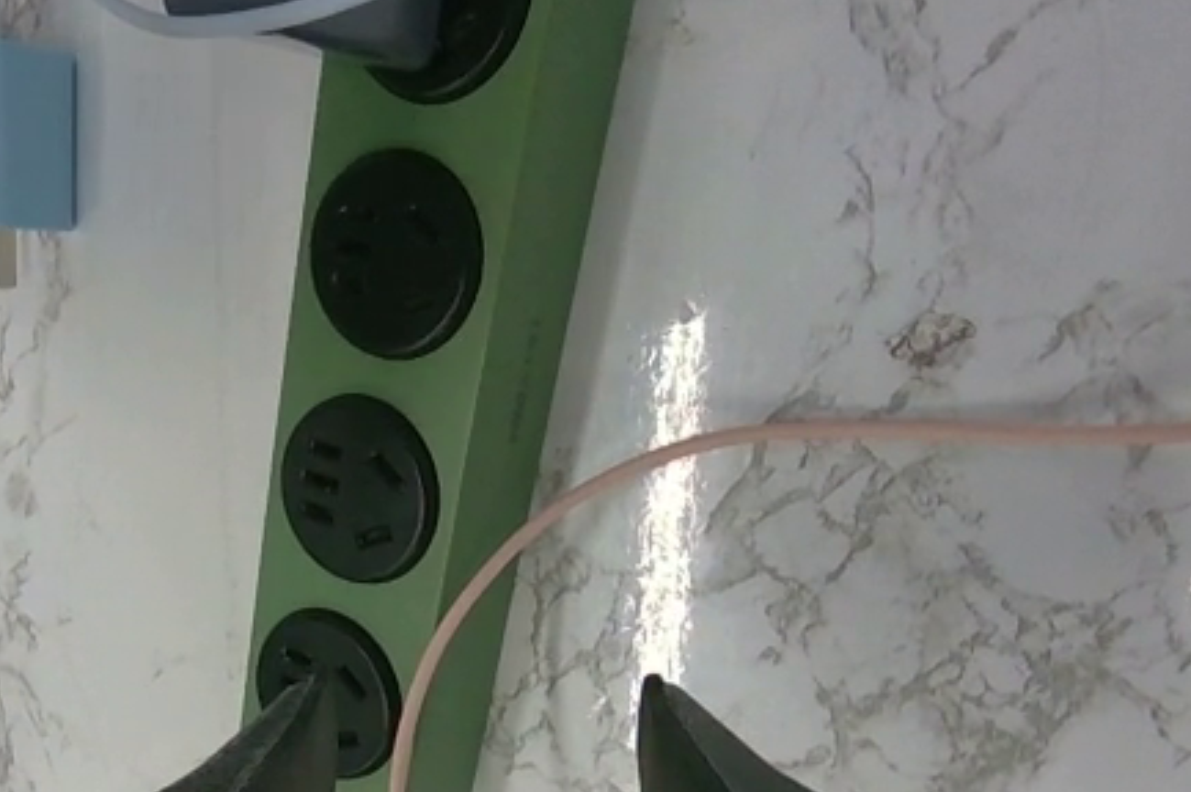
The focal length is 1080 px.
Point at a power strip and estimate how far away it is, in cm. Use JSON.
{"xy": [452, 177], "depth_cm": 18.4}
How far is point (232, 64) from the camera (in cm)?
23.9
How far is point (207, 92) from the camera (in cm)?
24.4
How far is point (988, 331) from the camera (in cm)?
17.5
